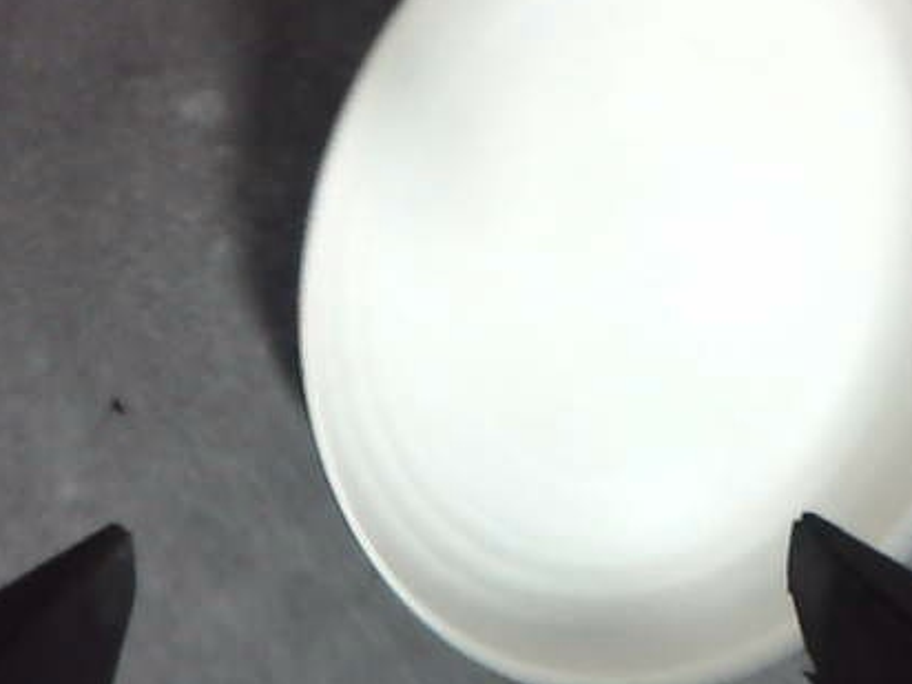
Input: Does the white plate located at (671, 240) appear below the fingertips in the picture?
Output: No.
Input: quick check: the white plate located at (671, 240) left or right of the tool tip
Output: Right, as far as I can tell.
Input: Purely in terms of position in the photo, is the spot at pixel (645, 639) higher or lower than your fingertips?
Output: The spot at pixel (645, 639) is lower in the photo.
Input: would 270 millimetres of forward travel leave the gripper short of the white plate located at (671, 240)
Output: no
